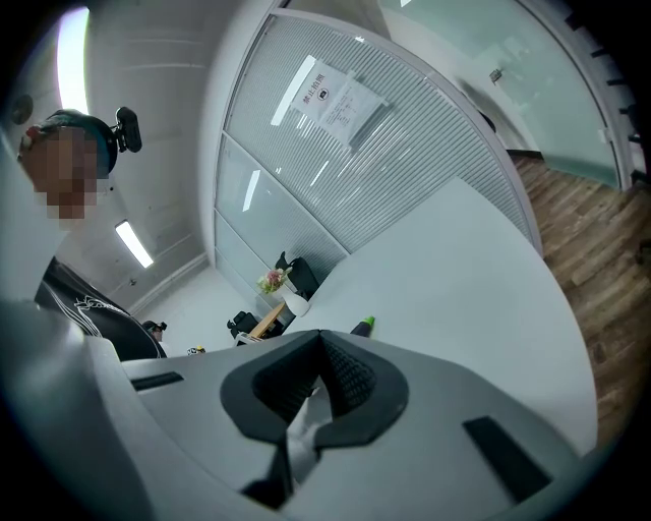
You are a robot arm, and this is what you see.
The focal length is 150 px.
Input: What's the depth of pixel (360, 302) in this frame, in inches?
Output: About 19.4 in
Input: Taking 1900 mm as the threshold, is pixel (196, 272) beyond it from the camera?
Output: Yes
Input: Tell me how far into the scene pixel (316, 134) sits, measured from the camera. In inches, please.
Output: About 32.2 in
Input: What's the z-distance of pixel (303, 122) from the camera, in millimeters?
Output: About 804 mm
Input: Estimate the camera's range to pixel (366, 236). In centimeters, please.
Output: About 105.9 cm
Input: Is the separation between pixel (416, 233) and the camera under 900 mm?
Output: Yes
